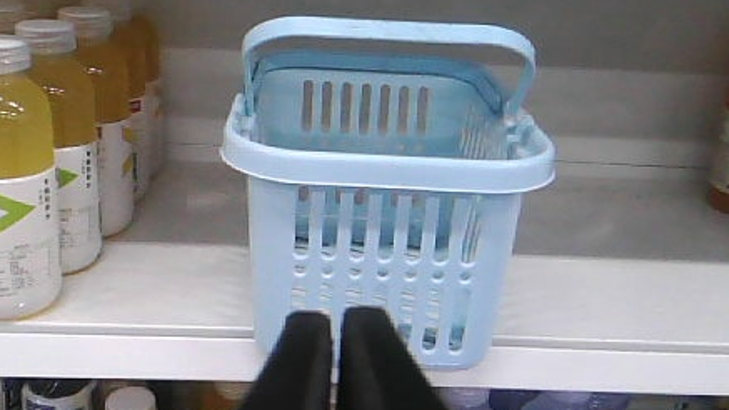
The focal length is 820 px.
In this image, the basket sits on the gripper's right.
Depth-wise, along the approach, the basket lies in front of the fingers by 32cm.
